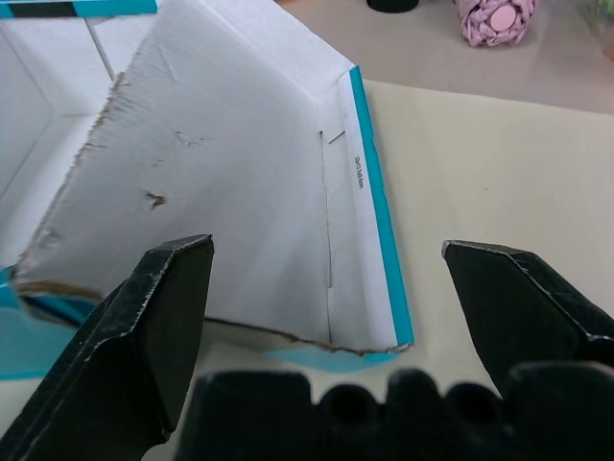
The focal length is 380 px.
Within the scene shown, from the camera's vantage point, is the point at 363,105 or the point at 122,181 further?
the point at 363,105

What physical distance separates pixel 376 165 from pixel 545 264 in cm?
12.3

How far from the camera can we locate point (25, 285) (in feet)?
0.26

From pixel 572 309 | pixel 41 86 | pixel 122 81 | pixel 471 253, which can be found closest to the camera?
pixel 572 309

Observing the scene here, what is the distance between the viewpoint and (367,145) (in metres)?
0.20

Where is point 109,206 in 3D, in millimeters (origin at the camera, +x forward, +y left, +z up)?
(99, 50, 6)

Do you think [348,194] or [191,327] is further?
[348,194]

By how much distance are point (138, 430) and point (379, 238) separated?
11.7 centimetres

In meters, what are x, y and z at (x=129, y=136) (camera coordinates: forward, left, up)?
(0.119, 0.054, 0.029)

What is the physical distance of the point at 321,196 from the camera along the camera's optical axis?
7.88 inches

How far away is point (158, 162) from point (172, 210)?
0.060 feet

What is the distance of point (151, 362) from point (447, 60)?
30.8 cm

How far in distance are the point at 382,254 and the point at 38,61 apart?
0.873 ft

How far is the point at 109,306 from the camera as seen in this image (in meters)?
0.06

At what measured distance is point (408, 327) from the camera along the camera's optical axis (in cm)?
12.7

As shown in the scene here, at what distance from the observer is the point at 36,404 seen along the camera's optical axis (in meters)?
0.05

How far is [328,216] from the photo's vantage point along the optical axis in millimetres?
193

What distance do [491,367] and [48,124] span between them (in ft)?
1.05

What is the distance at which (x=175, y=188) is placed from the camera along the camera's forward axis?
125 millimetres

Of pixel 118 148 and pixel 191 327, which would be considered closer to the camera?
pixel 191 327

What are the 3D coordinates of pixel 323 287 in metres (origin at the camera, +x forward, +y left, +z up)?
(0.164, -0.009, -0.025)

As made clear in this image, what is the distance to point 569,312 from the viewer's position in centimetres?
6.2

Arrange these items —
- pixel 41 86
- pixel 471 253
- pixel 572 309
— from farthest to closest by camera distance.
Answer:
pixel 41 86, pixel 471 253, pixel 572 309
